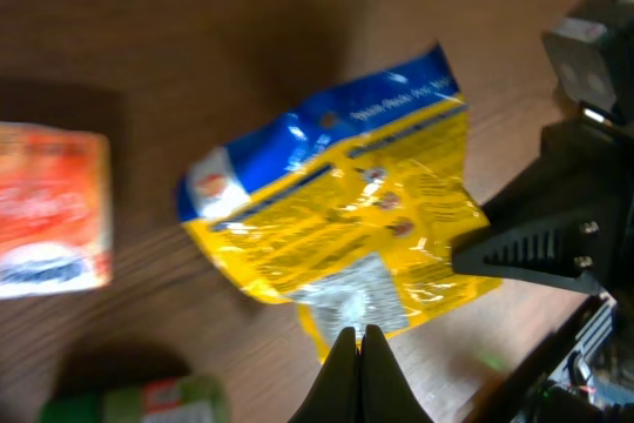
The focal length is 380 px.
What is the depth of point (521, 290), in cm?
45.1
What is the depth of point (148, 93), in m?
0.21
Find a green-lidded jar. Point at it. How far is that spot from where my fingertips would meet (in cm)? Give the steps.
Where the fingertips would meet: at (360, 347), depth ≈ 9.5 cm
Green-lidded jar: at (183, 400), depth ≈ 19.4 cm
Ahead = object depth − fingertip depth = 19.4 − 9.5 = 9.9 cm
Right of the fingertips ≈ -9.1 cm
Down from the fingertips ≈ 6.2 cm
Straight-line distance = √(ahead² + right² + down²) = √(9.9² + (-9.1)² + 6.2²) = 14.8 cm
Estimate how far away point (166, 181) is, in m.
0.22
